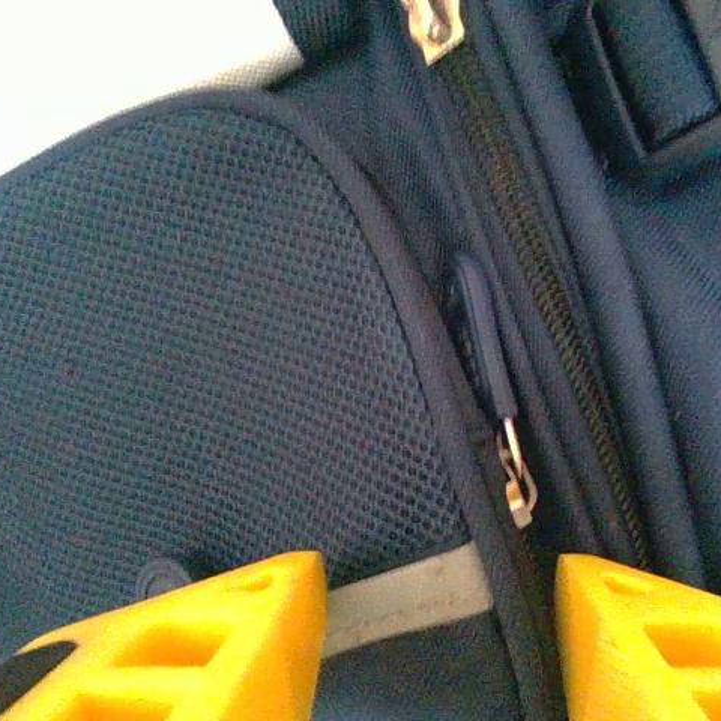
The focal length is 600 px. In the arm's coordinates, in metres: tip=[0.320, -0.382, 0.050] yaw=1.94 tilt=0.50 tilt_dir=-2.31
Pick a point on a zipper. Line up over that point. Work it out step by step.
Zipper: at (481, 116)
Spot straight below the gripper: (441, 580)
Error right in the image ≈ 0.006 m
Error up in the image ≈ 0.073 m
Image right, in the arm's axes = (cos(yaw), sin(yaw)) = (cos(1.94), sin(1.94)) = (-0.361, 0.933)
Image up, in the arm's axes = (-sin(yaw), cos(yaw)) = (-0.933, -0.361)
Move = error right * image right + error up * image up = 0.006 * (-0.361, 0.933) + 0.073 * (-0.933, -0.361) = (-0.070, -0.021) m
Goal = tip + move = (0.320, -0.382) + (-0.070, -0.021) = (0.250, -0.403) m
Length of the move = sqrt((-0.070)^2 + (-0.021)^2) = 0.073 m
Lined up to begin with (within 0.02 m)? 0.073 >= 0.02, so no
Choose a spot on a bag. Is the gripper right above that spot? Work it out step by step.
Bag: at (353, 311)
Spot straight below the gripper: (441, 580)
Error right in the image ≈ -0.014 m
Error up in the image ≈ 0.042 m
Image right, in the arm's axes = (cos(yaw), sin(yaw)) = (cos(1.94), sin(1.94)) = (-0.361, 0.933)
Image up, in the arm's axes = (-sin(yaw), cos(yaw)) = (-0.933, -0.361)
Move = error right * image right + error up * image up = -0.014 * (-0.361, 0.933) + 0.042 * (-0.933, -0.361) = (-0.034, -0.028) m
Goal = tip + move = (0.320, -0.382) + (-0.034, -0.028) = (0.286, -0.410) m
Length of the move = sqrt((-0.034)^2 + (-0.028)^2) = 0.044 m
Lined up (within 0.02 m)? 0.044 >= 0.02, so no
